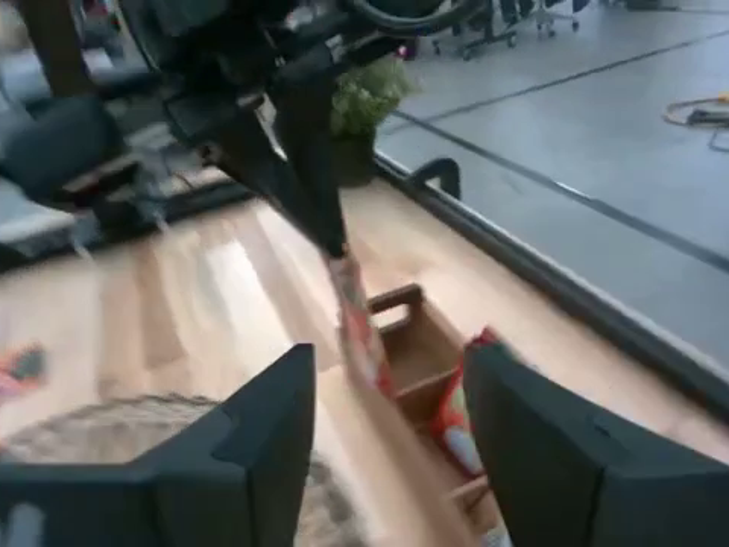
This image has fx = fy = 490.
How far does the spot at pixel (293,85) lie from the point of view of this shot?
19.7 cm
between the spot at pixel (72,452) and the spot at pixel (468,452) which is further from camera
the spot at pixel (72,452)
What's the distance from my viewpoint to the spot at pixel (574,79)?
369.1 cm
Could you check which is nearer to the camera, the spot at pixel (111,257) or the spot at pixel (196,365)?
the spot at pixel (196,365)
